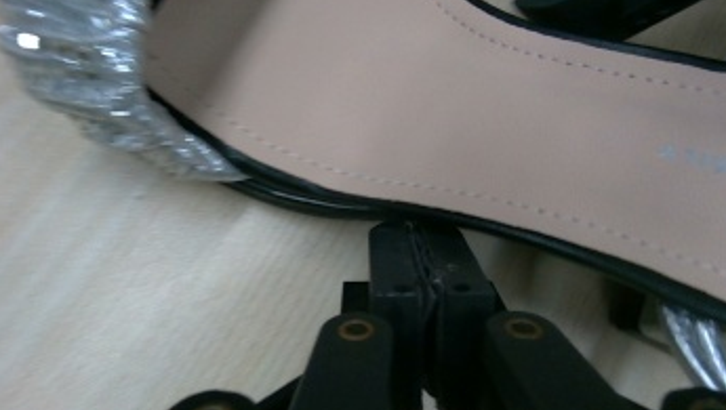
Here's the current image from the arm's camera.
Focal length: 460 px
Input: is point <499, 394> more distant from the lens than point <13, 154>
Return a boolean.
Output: false
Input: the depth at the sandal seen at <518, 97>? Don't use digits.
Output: ten centimetres
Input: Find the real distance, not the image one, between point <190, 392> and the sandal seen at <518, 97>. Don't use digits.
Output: ten centimetres
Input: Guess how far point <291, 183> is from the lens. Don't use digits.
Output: ten centimetres
